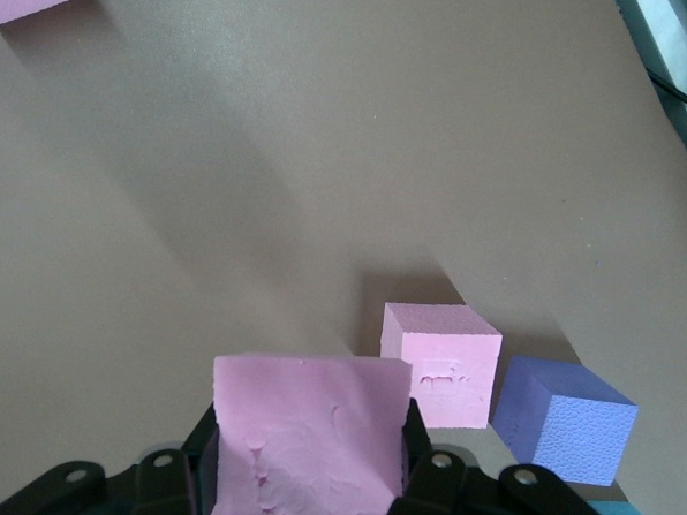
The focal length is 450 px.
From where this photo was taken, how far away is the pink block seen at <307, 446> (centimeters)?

Somewhere near 13.1 cm.

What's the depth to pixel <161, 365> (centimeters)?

Maybe 31.2 cm.

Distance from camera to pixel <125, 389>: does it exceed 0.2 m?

yes

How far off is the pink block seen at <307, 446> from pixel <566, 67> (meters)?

The distance is about 0.290 m.

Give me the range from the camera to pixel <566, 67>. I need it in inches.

11.6 in or so.

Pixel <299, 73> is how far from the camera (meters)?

Around 0.282 m.

